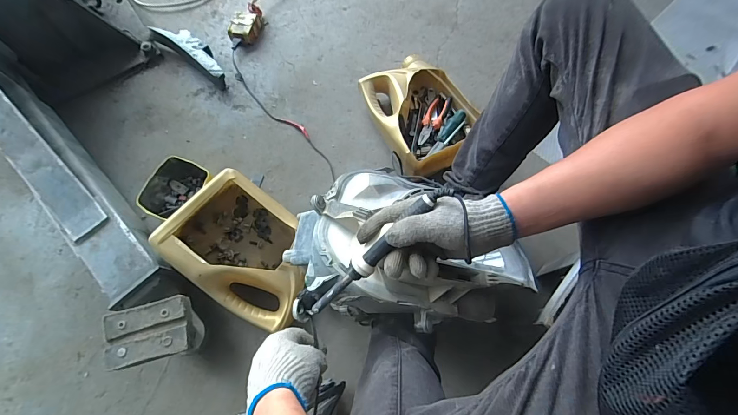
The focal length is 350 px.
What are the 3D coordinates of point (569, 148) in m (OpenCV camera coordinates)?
(0.260, -0.076, 0.458)

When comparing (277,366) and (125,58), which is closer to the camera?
(277,366)

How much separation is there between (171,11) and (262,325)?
3.248ft

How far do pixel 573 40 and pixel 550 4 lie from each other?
6.3 centimetres

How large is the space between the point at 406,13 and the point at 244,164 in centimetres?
65.3

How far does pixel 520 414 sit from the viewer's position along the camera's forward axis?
288mm

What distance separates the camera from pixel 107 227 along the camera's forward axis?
65.6cm

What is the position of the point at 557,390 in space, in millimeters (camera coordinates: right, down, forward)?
(162, 157, 303)

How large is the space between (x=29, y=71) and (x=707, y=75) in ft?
5.684

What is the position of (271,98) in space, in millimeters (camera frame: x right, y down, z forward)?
(-255, -285, 917)

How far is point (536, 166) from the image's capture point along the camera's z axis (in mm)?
836

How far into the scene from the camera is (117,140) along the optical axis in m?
0.866

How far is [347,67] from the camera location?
37.60 inches

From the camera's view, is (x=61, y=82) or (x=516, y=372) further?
(x=61, y=82)

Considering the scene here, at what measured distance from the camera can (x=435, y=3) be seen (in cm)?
105.2

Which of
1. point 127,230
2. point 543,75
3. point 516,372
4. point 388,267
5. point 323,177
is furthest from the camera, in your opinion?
point 323,177

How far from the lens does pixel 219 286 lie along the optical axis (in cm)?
63.0

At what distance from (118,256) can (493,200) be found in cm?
64.8

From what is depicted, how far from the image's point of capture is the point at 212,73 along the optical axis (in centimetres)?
91.1

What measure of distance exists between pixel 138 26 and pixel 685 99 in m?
1.244

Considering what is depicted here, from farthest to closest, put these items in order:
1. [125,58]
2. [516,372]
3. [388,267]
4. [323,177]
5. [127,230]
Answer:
[125,58] > [323,177] > [127,230] > [388,267] > [516,372]

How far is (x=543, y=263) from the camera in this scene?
0.728m

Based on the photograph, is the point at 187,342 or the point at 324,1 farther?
the point at 324,1
